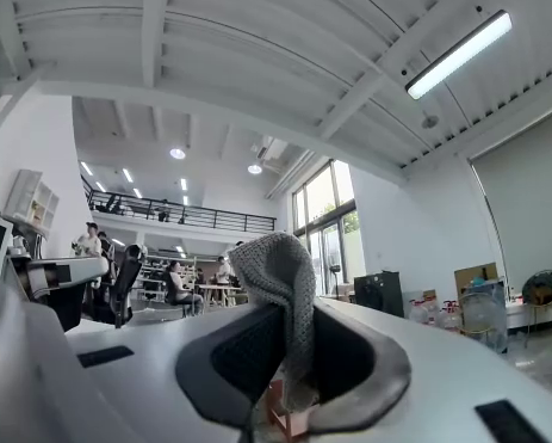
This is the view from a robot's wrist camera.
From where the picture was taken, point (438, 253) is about 210 centimeters away.
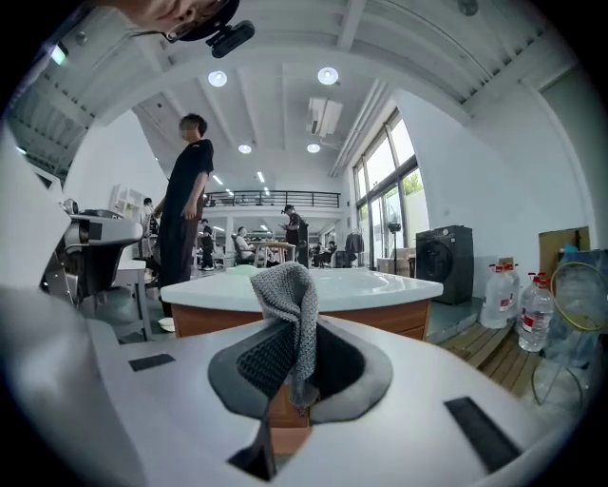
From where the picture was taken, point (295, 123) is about 506 centimeters away.
